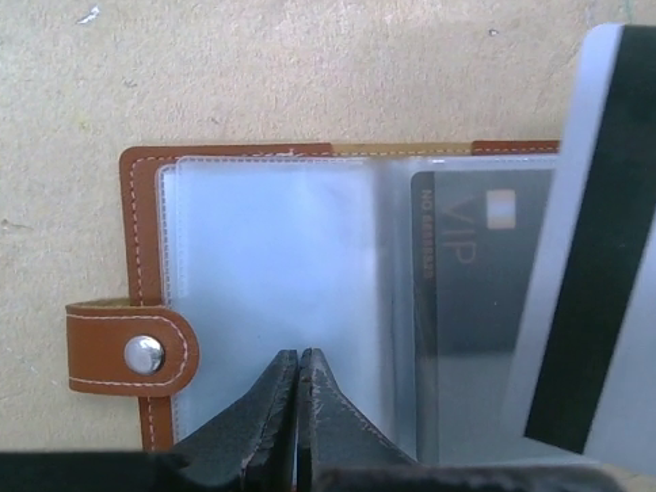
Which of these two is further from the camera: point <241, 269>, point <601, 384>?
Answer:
Point <241, 269>
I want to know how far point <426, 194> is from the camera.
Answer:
15.1 centimeters
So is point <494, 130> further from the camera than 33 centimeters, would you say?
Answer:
No
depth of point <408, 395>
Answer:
15.6 centimeters
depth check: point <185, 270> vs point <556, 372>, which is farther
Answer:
Point <185, 270>
